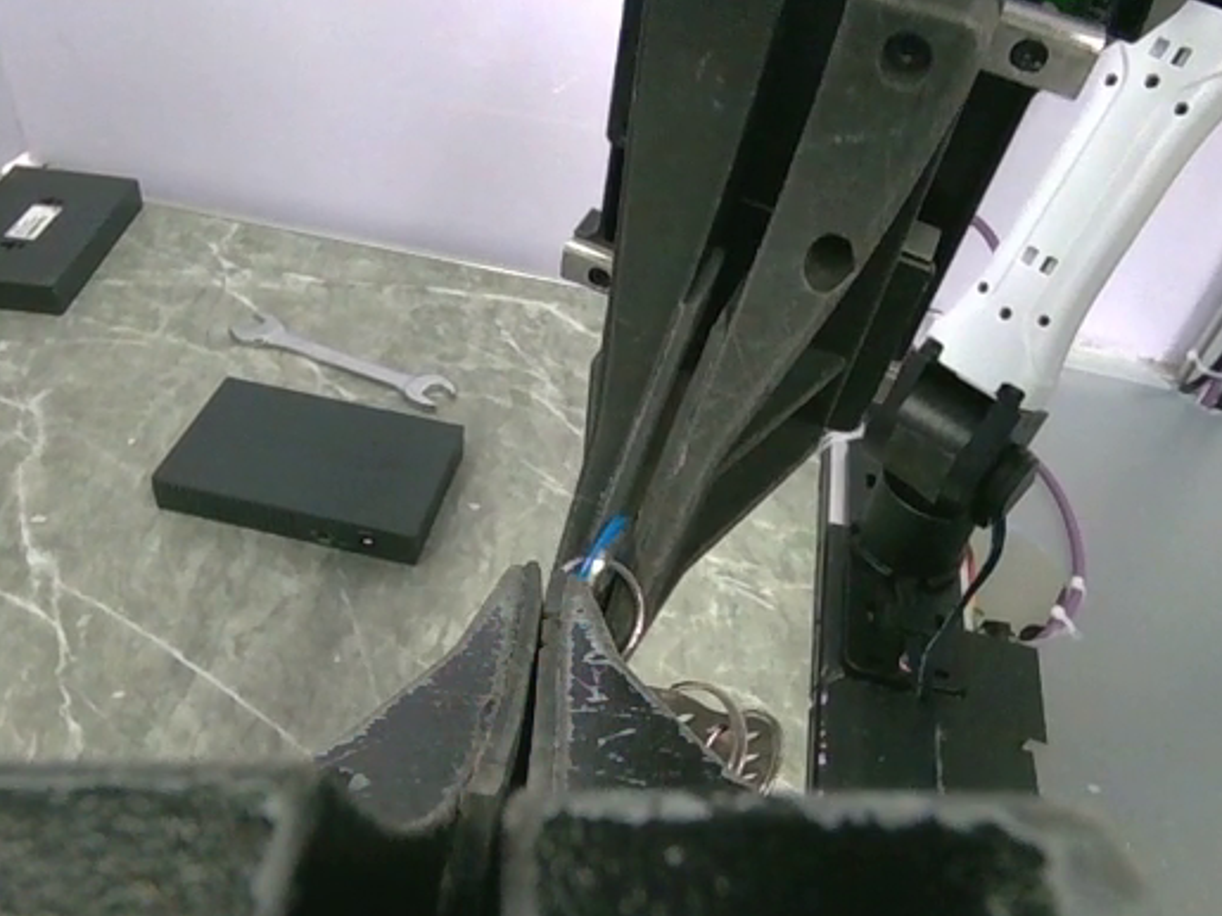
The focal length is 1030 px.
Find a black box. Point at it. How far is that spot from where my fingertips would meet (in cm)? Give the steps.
Where the fingertips would meet: at (550, 590), depth ~ 14.9 cm
Black box: at (312, 468), depth ~ 60.5 cm
Ahead = object depth - fingertip depth = 60.5 - 14.9 = 45.6 cm
Right of the fingertips ~ -16.0 cm
Down from the fingertips ~ -1.8 cm
Total distance = sqrt(ahead**2 + right**2 + down**2) = sqrt(45.6**2 + (-16.0)**2 + (-1.8)**2) = 48.4 cm
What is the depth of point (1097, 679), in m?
0.582
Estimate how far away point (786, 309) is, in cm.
17.1
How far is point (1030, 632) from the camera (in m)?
0.600
